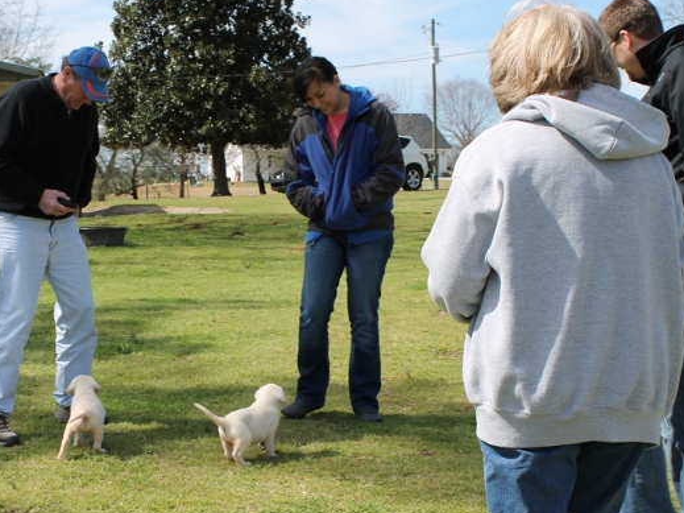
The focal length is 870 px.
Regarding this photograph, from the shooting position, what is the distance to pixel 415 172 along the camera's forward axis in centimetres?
3201

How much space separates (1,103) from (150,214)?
1555 centimetres

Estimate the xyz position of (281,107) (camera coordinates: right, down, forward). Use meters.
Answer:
(-2.12, -5.22, 30.48)

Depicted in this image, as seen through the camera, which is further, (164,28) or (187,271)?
(164,28)

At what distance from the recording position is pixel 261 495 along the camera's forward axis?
358cm

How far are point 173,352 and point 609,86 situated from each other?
15.6ft

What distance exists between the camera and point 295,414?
4.64 metres

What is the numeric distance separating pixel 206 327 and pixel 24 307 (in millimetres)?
2968

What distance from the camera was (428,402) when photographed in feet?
16.3

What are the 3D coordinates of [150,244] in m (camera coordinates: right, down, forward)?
(-2.98, -0.18, 13.58)

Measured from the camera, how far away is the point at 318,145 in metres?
4.55

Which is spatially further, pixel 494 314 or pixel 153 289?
pixel 153 289

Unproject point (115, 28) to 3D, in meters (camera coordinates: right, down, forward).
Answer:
(-8.29, -8.34, 31.93)

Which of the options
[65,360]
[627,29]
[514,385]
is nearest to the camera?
[514,385]

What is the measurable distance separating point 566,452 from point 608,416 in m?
0.12

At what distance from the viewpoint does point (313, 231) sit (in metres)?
4.57

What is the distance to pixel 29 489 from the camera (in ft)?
11.8

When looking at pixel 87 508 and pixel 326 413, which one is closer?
pixel 87 508

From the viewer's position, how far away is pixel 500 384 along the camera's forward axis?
188 cm

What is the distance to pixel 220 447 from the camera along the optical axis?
4168mm

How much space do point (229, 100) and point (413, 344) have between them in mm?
25068

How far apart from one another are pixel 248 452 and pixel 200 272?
22.4ft

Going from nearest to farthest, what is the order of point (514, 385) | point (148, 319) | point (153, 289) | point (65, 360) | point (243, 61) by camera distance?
point (514, 385), point (65, 360), point (148, 319), point (153, 289), point (243, 61)
